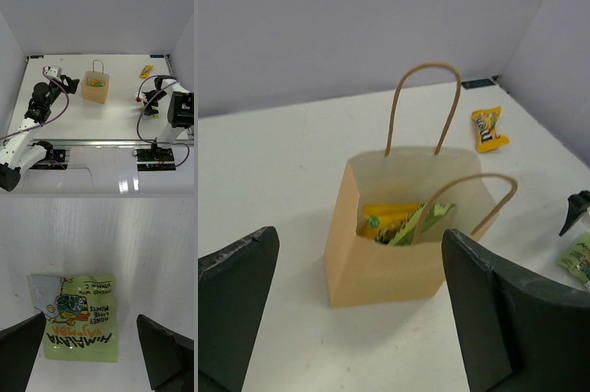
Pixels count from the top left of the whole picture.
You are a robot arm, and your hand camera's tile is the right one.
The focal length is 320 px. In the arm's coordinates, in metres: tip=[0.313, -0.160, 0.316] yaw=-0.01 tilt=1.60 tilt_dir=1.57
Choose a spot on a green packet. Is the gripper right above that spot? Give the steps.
Green packet: at (432, 216)
Spot straight below the gripper: (318, 377)
Offset right in the image ≈ 0.100 m
Offset up in the image ≈ 0.133 m
Image right, in the arm's axes = (cos(yaw), sin(yaw)) = (cos(-0.01), sin(-0.01)) = (1.000, -0.010)
Image up, in the arm's axes = (-sin(yaw), cos(yaw)) = (0.010, 1.000)
Move = offset right × image right + offset up × image up = 0.100 × (1.000, -0.010) + 0.133 × (0.010, 1.000) = (0.101, 0.132) m
New position = tip + move = (0.313, -0.160) + (0.101, 0.132) = (0.414, -0.028) m
Distance to move = √(0.101² + 0.132²) = 0.166 m
Lined up (within 0.02 m)? 0.166 ≥ 0.02, so no
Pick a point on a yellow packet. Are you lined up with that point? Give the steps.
Yellow packet: at (387, 218)
Spot straight below the gripper: (318, 377)
Offset right in the image ≈ 0.055 m
Offset up in the image ≈ 0.138 m
Image right, in the arm's axes = (cos(yaw), sin(yaw)) = (cos(-0.01), sin(-0.01)) = (1.000, -0.010)
Image up, in the arm's axes = (-sin(yaw), cos(yaw)) = (0.010, 1.000)
Move = offset right × image right + offset up × image up = 0.055 × (1.000, -0.010) + 0.138 × (0.010, 1.000) = (0.056, 0.137) m
New position = tip + move = (0.313, -0.160) + (0.056, 0.137) = (0.369, -0.023) m
Distance to move = √(0.056² + 0.137²) = 0.148 m
Lined up (within 0.02 m)? 0.148 ≥ 0.02, so no
